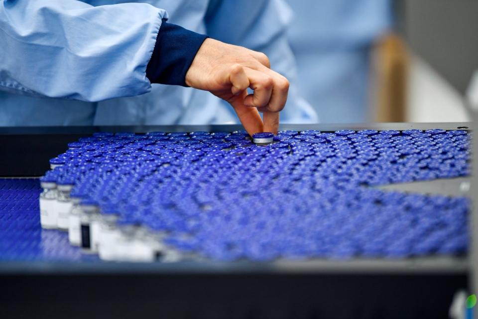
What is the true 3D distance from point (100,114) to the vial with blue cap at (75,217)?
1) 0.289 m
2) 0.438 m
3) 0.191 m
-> 1) 0.289 m
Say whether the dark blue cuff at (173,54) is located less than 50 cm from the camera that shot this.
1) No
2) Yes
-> 1) No
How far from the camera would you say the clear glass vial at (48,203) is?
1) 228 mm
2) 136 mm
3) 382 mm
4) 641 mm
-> 4) 641 mm
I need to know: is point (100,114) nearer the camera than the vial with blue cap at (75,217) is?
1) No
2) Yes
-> 1) No
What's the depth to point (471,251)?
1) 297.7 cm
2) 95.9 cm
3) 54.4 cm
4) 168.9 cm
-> 3) 54.4 cm
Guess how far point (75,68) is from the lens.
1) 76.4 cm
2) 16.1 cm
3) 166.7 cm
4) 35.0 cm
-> 1) 76.4 cm
